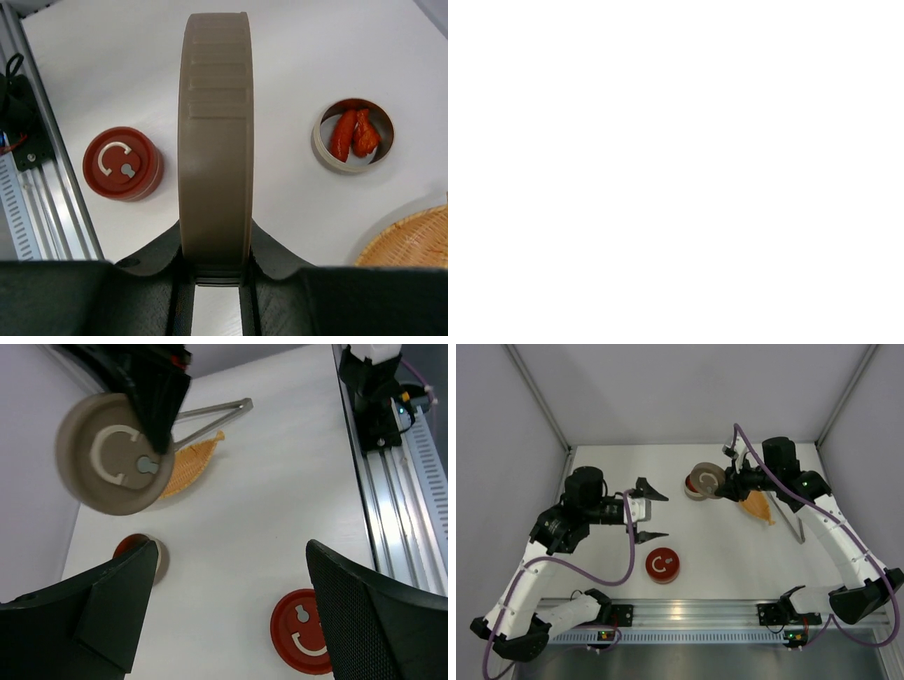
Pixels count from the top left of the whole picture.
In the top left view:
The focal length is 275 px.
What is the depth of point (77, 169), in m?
0.495
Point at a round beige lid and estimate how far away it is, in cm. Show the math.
Position in the image: (214, 126)
Endpoints: (178, 149), (254, 149)
Apparent size = 254 - 178 = 76 px
Physical size ≈ 1.9 cm
Distance from the camera = focal length × physical size / apparent size = 275 × 1.9 / 76 = 6.9 cm
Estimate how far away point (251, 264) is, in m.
0.084
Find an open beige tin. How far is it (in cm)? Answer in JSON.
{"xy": [318, 143], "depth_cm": 41.4}
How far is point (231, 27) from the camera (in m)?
0.083
